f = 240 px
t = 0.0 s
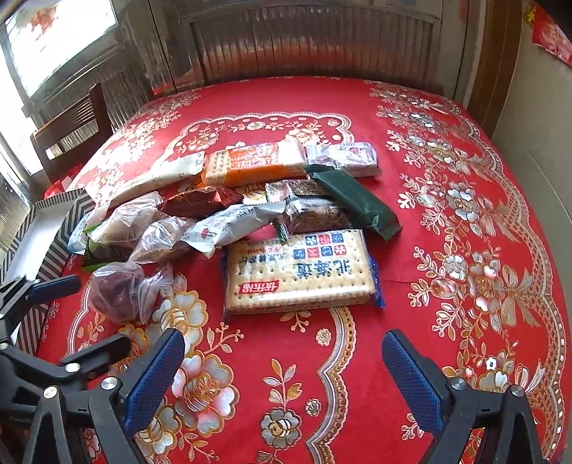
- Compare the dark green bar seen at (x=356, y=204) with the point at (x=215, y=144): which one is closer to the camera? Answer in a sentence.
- The dark green bar seen at (x=356, y=204) is closer to the camera.
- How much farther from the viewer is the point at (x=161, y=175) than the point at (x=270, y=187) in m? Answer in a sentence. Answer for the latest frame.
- It's 0.046 m farther away.
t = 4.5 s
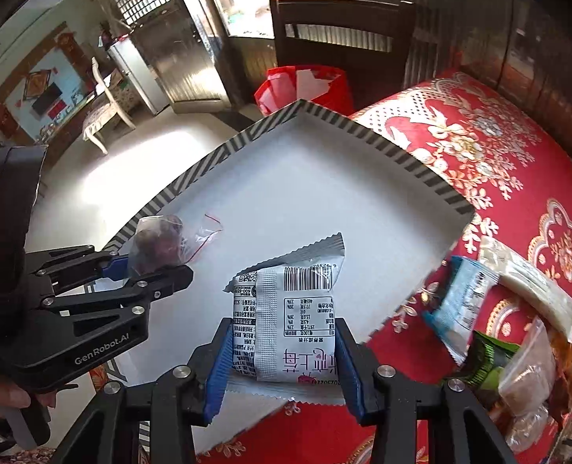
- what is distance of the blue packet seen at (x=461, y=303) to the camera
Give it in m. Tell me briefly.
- Roughly 0.135 m from the viewpoint.
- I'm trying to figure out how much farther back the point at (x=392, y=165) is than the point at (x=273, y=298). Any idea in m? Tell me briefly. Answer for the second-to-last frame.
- 0.106 m behind.
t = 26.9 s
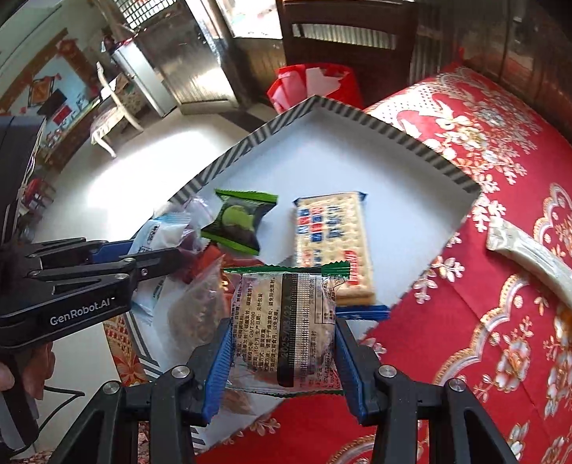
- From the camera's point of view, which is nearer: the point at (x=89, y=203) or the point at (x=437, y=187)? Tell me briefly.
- Looks like the point at (x=437, y=187).
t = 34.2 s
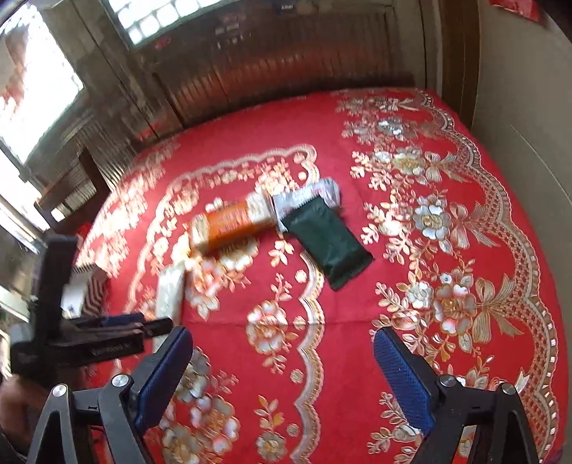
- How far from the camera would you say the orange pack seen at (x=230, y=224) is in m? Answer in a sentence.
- That's 0.292 m.
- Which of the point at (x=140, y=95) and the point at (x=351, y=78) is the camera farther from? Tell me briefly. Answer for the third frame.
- the point at (x=140, y=95)
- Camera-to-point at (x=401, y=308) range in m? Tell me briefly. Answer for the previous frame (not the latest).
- About 0.174 m.
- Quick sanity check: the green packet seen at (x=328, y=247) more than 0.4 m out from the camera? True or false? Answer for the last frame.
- false
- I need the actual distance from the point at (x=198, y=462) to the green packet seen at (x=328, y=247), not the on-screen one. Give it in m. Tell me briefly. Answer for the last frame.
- About 0.267 m.
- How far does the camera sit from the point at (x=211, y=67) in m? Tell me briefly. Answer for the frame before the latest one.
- 1.441 m, roughly.
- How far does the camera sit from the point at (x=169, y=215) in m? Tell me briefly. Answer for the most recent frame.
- Around 0.377 m.
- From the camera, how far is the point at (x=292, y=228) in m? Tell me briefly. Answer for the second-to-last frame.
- Roughly 0.229 m from the viewpoint.
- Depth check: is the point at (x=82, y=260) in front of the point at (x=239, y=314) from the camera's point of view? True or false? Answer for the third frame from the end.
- false
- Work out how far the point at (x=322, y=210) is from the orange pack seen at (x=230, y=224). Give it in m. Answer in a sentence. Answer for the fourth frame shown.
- It's about 0.113 m.
